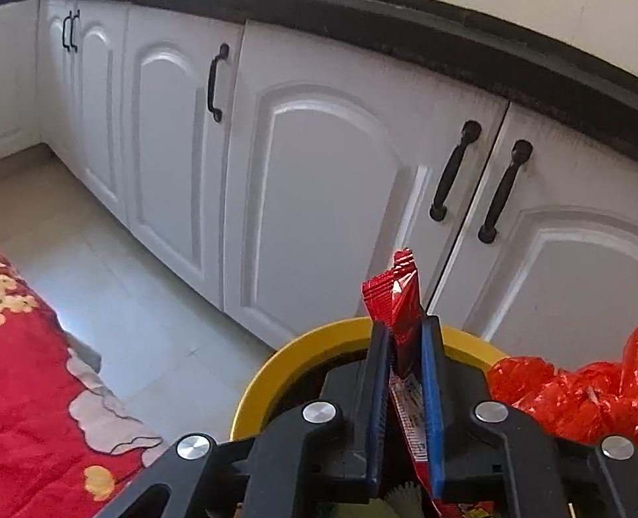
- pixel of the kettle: can't see any kettle
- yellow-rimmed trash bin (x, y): <297, 361>
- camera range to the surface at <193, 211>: 79 centimetres
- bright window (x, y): bright window not visible
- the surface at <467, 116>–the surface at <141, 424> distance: 40 centimetres
